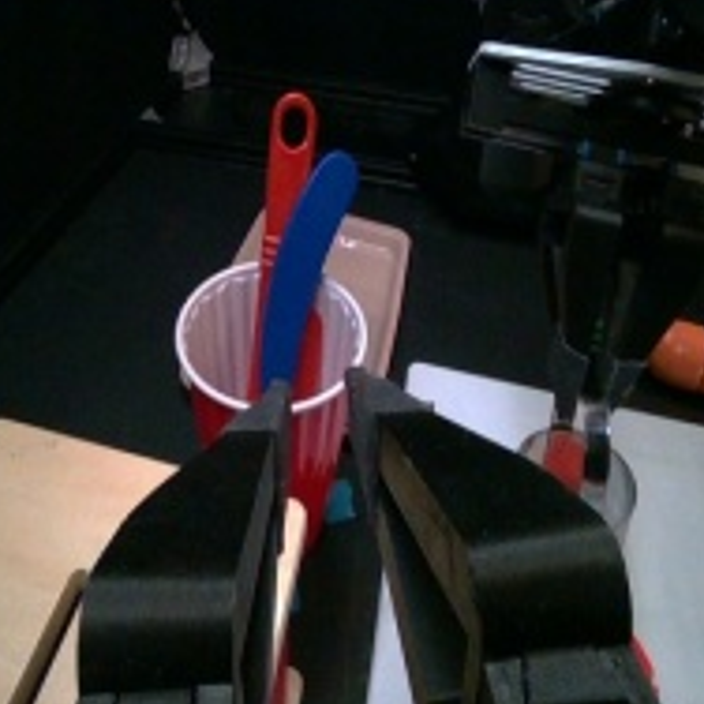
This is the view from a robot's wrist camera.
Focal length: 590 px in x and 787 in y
**For the log: distance between the spot at pixel (226, 612) and the spot at pixel (327, 174)?
A: 0.127 metres
B: 0.091 metres
C: 0.179 metres
D: 0.251 metres**
D

**Which is the more distant of the spot at pixel (207, 58) and the spot at pixel (428, 219)?
A: the spot at pixel (428, 219)
B: the spot at pixel (207, 58)**
B

**How far back from the lens is the spot at pixel (46, 350)?
A: 0.430 metres
B: 1.637 metres
C: 0.839 metres**
A

**Please compute the straight-line distance between the spot at pixel (241, 28) and the spot at pixel (698, 372).
A: 0.903 metres
B: 0.614 metres
C: 1.327 metres**
B

**is the spot at pixel (226, 612) behind the spot at pixel (241, 28) depth-wise
A: Yes
B: No**
B

